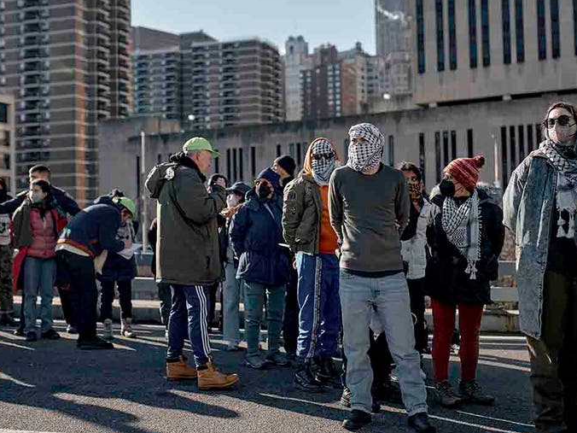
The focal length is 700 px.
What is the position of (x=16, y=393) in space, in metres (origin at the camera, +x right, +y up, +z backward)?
(-2.28, -1.48, -6.03)

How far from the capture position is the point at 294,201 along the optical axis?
6256 mm

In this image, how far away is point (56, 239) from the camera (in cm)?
944

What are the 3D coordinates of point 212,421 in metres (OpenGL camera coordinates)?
(-0.54, -1.46, -5.06)

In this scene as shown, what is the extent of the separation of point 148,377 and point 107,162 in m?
73.2

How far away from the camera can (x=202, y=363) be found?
242 inches

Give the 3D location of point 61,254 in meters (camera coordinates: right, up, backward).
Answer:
(-2.65, -0.45, -8.37)

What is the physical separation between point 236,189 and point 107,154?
71.3 meters

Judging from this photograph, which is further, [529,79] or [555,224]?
[529,79]

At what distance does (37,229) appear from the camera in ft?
30.5

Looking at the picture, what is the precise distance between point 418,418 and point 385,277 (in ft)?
3.21

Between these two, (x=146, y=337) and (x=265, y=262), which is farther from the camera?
(x=146, y=337)

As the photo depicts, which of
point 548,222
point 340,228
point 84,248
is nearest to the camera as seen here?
point 548,222

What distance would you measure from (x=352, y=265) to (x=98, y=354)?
3964 mm

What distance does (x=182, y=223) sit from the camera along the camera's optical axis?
6.33 meters

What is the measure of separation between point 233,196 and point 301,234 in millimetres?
2928

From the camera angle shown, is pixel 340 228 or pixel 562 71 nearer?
pixel 340 228

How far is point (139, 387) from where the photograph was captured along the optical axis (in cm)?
618

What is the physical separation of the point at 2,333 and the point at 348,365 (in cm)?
628

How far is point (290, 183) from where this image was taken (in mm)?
6488

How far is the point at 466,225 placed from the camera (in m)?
5.73

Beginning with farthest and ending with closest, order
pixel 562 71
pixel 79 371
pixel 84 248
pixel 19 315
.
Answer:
pixel 562 71 > pixel 19 315 > pixel 84 248 > pixel 79 371

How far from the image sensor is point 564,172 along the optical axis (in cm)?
445
